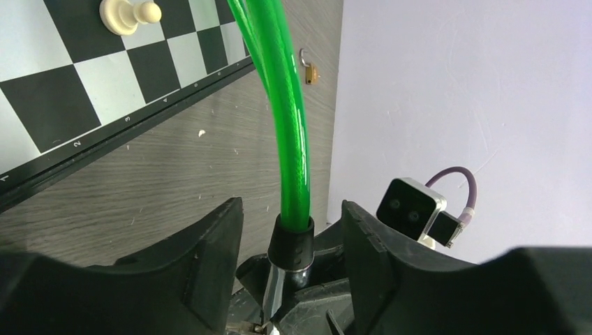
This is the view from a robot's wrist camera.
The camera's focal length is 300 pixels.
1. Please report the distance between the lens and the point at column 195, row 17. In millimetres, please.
239 mm
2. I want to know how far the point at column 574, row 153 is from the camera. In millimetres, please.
633 mm
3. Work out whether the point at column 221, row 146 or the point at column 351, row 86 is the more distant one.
the point at column 351, row 86
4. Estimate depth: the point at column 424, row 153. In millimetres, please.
725 mm
